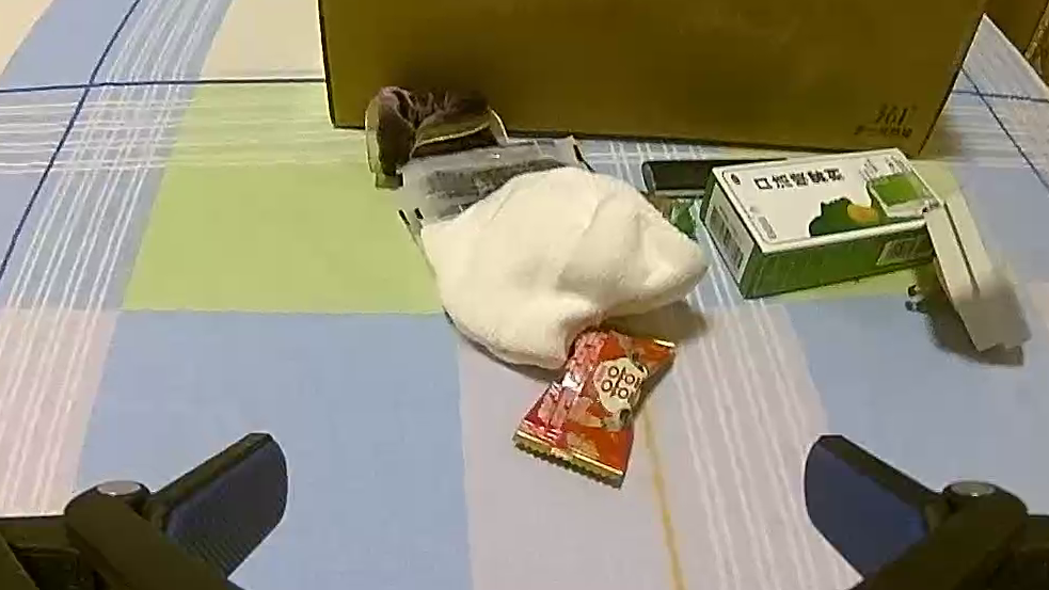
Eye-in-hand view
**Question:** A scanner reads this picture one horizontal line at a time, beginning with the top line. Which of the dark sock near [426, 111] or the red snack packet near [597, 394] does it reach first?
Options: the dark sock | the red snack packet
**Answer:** the dark sock

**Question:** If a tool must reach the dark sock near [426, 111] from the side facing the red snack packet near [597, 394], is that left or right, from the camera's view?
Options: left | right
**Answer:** right

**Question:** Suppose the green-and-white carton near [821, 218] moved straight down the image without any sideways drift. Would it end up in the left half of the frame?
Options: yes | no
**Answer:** no

